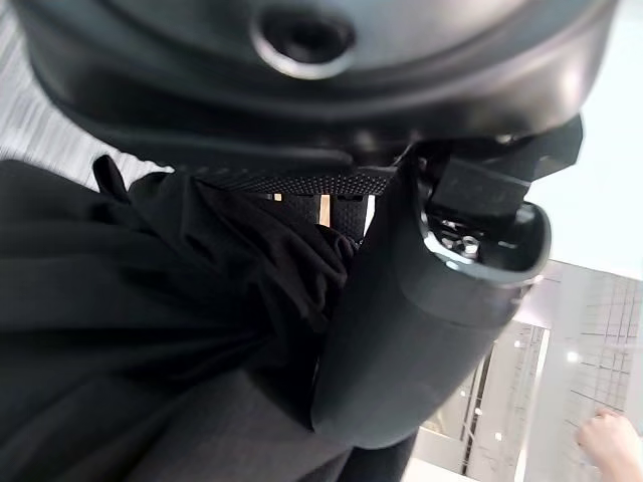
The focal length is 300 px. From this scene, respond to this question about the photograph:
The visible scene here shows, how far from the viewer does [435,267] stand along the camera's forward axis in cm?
6.5

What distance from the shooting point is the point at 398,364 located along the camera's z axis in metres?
0.083

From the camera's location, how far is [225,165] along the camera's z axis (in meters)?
0.069

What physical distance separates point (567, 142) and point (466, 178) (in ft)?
0.068

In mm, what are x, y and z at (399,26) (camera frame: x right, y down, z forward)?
(9, -33, 45)

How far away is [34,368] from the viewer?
9.1cm

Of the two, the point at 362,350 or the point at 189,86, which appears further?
the point at 362,350

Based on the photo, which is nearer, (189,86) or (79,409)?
(189,86)

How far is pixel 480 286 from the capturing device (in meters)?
0.066

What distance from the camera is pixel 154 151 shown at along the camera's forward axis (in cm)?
6.4

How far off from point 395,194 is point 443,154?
0.014 m

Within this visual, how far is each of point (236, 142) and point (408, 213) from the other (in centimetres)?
4.0

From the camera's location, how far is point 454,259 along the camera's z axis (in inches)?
2.53

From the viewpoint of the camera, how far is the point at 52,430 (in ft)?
0.289

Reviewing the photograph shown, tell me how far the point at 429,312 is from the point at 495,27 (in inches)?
2.13

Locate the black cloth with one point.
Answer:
[132,332]

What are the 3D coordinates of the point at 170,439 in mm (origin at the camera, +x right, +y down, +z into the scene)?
(-50, 56, 92)
